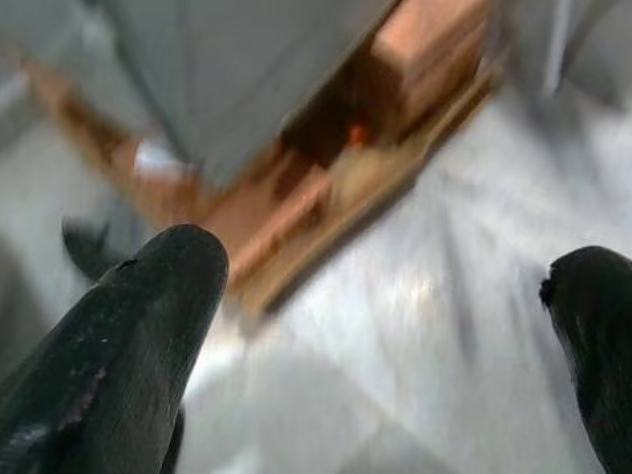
<question>Please tell me the depth of the surface at (231, 57) as seen from the camera.</question>
<answer>20.7 in</answer>
<question>Please tell me the depth of the surface at (575, 60) as seen from the camera.</question>
<answer>36.7 in</answer>
<question>Please tell me the depth of the surface at (282, 33) as seen from the camera.</question>
<answer>22.3 in</answer>
<question>Please tell me the depth of the surface at (254, 279) as seen from the camera.</question>
<answer>30.9 in</answer>
<question>Please tell me the depth of the surface at (511, 170) as seen from the camera.</question>
<answer>33.9 in</answer>
